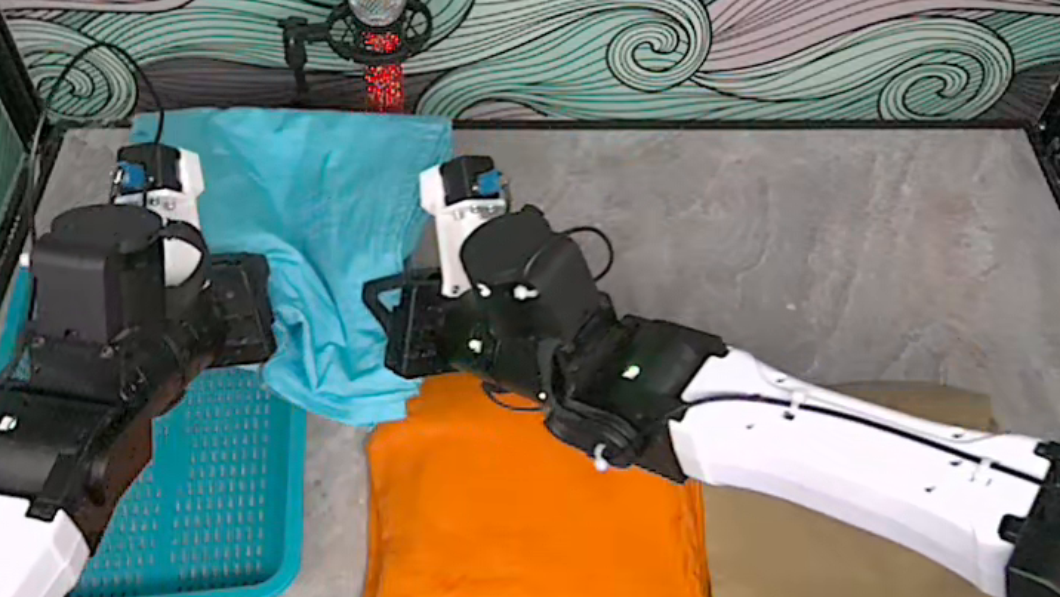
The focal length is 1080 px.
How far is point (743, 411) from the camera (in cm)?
56.8
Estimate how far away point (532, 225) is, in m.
0.628
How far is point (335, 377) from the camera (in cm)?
78.6
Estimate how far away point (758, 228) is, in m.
1.146
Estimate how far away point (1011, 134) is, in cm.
123.6
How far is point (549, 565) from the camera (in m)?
0.870
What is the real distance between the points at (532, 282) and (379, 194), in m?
0.268
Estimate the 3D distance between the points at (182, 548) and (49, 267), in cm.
46.0
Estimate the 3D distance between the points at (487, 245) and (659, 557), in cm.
39.1
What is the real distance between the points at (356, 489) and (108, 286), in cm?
46.0
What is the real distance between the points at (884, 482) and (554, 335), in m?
0.191
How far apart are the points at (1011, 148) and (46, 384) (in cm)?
107.3
